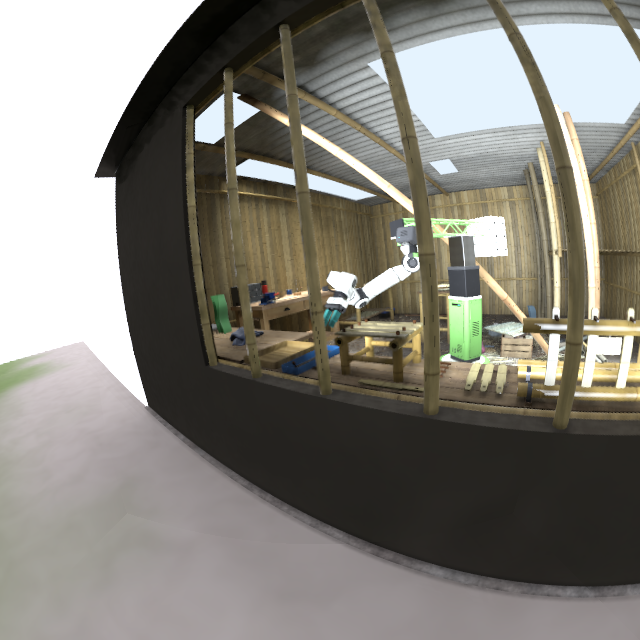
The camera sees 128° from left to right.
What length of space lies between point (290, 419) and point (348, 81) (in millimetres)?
2243

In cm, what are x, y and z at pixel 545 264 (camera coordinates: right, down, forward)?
(326.6, -80.4, 318.5)

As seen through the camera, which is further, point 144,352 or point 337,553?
point 144,352

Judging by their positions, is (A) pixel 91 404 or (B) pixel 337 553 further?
(A) pixel 91 404

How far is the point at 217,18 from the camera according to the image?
81.2 cm

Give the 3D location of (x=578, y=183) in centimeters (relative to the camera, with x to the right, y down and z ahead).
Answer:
(227.7, -120.2, 157.2)

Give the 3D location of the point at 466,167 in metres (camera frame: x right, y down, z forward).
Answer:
(2.262, -2.355, 3.577)

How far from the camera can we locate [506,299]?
193.3cm

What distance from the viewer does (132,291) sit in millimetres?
2194

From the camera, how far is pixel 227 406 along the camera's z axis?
1.437m

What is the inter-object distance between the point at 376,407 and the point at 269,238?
3.570 metres

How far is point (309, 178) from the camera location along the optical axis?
153.77 inches

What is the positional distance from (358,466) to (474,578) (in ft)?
2.395

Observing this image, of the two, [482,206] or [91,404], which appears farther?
[482,206]

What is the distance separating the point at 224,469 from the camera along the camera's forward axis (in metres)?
1.654

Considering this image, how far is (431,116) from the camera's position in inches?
82.02

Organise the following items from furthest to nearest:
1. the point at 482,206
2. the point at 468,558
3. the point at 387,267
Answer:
the point at 387,267 > the point at 482,206 > the point at 468,558

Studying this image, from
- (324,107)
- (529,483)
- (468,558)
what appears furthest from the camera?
(324,107)

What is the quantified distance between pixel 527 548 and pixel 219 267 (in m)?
3.693

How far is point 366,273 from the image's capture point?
20.442ft

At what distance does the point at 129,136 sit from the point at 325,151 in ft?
7.134

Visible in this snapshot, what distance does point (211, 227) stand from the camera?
3.221m

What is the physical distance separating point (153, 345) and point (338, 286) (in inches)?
65.18
